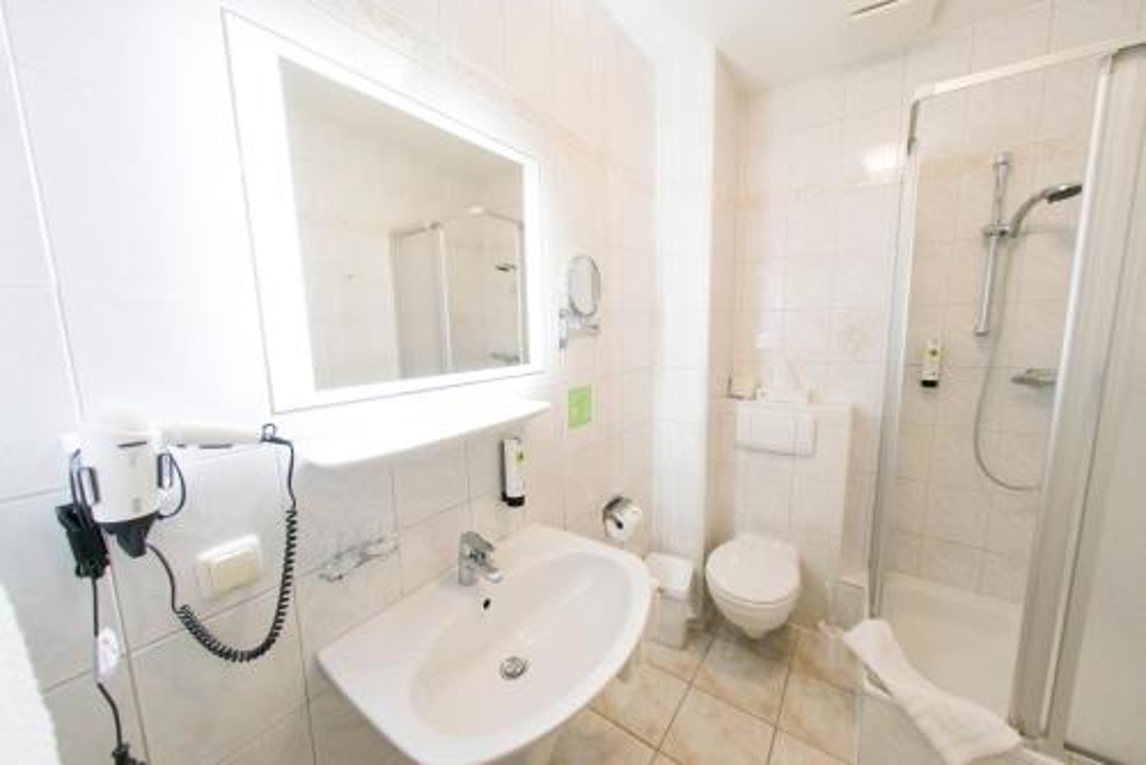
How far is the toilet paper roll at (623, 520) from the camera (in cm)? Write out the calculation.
Opposite edges: (623, 497), (623, 543)
Physical span ≈ 17.9 cm
Apparent span = 543 - 497 = 46 px
Focal length ≈ 420 px
Depth = focal length · physical span / apparent span = 420 · 17.9 / 46 = 163.4 cm
